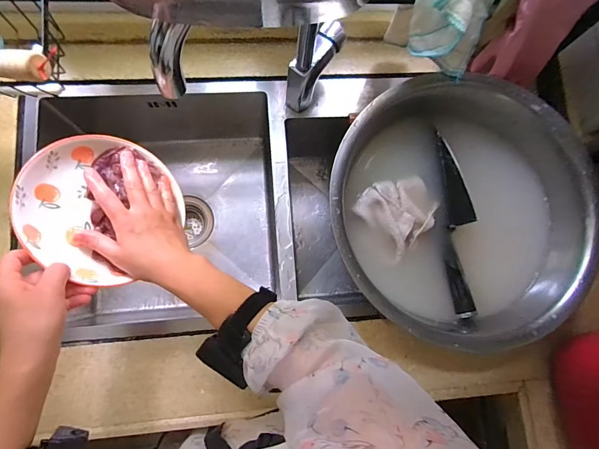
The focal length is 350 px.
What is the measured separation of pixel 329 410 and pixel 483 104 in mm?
474

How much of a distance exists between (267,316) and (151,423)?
0.272 meters

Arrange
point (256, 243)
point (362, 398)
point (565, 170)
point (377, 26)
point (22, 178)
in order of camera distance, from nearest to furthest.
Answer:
point (362, 398) < point (22, 178) < point (565, 170) < point (377, 26) < point (256, 243)

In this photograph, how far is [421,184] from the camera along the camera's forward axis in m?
0.524

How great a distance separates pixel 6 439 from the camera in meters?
0.290

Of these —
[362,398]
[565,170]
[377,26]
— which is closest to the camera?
[362,398]

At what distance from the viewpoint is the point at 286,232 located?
1.792 ft

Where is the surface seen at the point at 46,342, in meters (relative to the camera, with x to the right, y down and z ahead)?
(-0.234, 0.109, 0.322)

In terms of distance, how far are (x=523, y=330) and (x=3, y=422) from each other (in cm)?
55.6

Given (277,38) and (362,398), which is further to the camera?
(277,38)

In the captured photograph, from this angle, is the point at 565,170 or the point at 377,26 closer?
the point at 565,170

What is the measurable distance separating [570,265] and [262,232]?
20.21 inches

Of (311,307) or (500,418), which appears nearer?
(311,307)

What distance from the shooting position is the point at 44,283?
0.338 meters

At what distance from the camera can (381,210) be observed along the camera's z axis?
50.4 centimetres

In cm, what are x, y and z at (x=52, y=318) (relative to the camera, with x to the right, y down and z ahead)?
(-23.3, 8.9, 32.8)

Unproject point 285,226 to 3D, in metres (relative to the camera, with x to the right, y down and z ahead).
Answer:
(-0.021, 0.003, 0.549)

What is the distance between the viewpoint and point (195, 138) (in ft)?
2.484

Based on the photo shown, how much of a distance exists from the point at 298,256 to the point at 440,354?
0.317 m

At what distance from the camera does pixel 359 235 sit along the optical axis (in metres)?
0.513

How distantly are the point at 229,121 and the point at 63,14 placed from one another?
318 mm

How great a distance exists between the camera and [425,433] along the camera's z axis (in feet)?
0.833

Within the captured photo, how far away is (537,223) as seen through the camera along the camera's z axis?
1.779 ft
